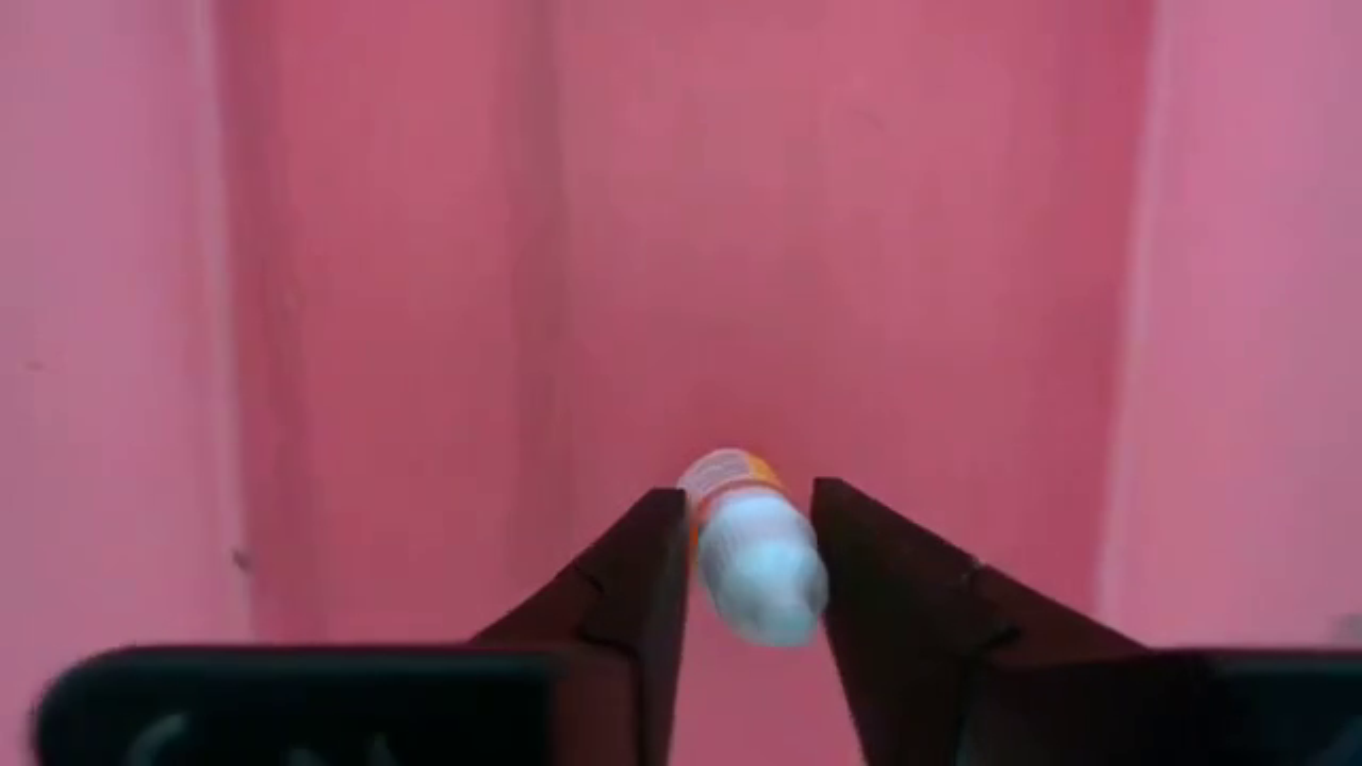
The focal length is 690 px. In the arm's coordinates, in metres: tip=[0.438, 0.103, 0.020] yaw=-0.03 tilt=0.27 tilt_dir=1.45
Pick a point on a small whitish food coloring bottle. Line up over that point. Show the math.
Small whitish food coloring bottle: at (750, 541)
Spot straight below the gripper: (746, 501)
Gap right in the image: about -0.002 m
Gap up in the image: about 0.000 m
Image right, in the arm's axes = (cos(yaw), sin(yaw)) = (cos(-0.03), sin(-0.03)) = (1.000, -0.030)
Image up, in the arm's axes = (-sin(yaw), cos(yaw)) = (0.030, 1.000)
Move = gap right * image right + gap up * image up = -0.002 * (1.000, -0.030) + 0.000 * (0.030, 1.000) = (-0.002, 0.000) m
New position = tip + move = (0.438, 0.103) + (-0.002, 0.000) = (0.436, 0.103) m
Distance to move = sqrt((-0.002)^2 + 0.000^2) = 0.002 m
Lined up already (within 0.02 m)? 0.002 < 0.02, so yes
